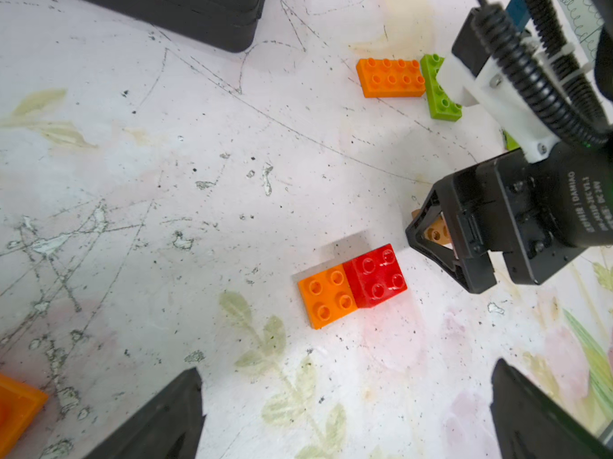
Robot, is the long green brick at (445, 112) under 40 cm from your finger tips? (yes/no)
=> yes
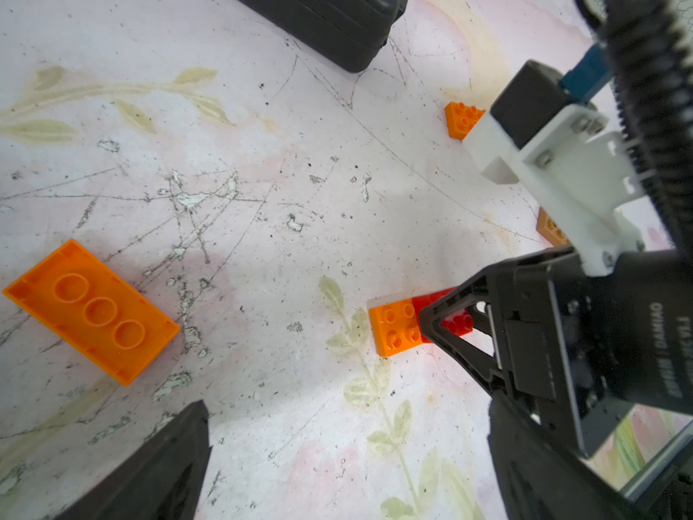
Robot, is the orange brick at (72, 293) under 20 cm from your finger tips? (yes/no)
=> yes
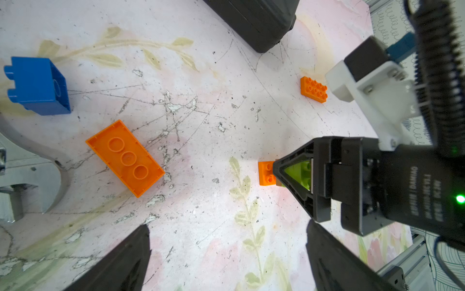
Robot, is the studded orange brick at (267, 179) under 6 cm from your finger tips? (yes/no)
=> no
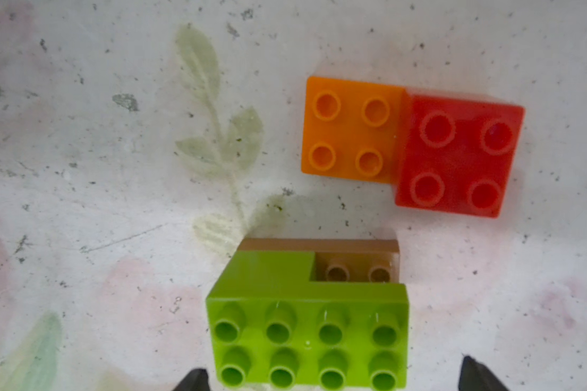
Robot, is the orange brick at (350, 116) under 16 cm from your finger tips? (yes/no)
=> yes
